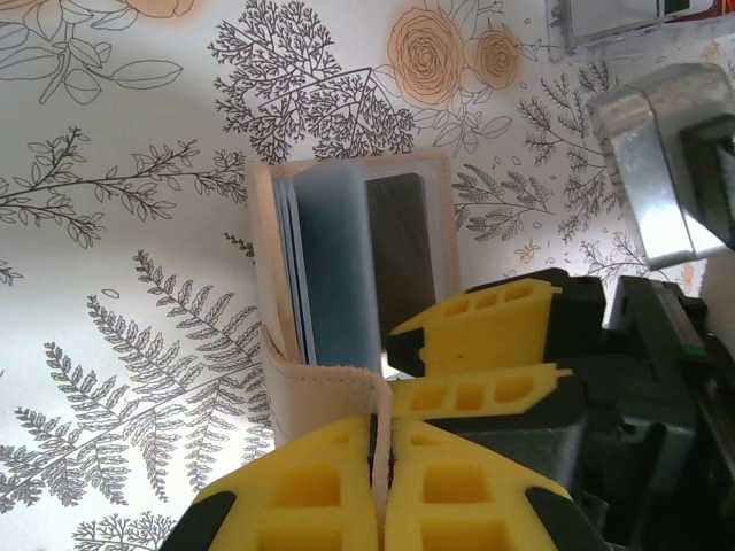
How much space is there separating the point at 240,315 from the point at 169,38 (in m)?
0.094

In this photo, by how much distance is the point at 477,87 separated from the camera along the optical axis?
0.206 meters

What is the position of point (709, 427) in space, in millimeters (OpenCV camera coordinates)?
(72, 32, 94)

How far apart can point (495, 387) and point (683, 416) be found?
0.040 meters

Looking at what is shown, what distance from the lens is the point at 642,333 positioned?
11.7 cm

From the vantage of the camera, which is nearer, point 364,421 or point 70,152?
point 364,421

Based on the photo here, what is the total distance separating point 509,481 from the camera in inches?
2.53

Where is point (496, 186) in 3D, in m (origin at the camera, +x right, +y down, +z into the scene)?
(0.061, -0.044, 0.219)

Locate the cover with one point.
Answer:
[267,264]

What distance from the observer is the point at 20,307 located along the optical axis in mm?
131

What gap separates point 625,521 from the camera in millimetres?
107

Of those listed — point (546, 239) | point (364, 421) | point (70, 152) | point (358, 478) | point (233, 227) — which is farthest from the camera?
point (546, 239)

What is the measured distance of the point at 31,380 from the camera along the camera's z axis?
0.441ft

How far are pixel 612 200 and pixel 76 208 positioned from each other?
27.2 cm

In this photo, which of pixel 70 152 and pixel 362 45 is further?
pixel 362 45

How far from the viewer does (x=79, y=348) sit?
0.459 feet

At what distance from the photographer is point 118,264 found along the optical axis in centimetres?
14.2

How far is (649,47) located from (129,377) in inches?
12.36
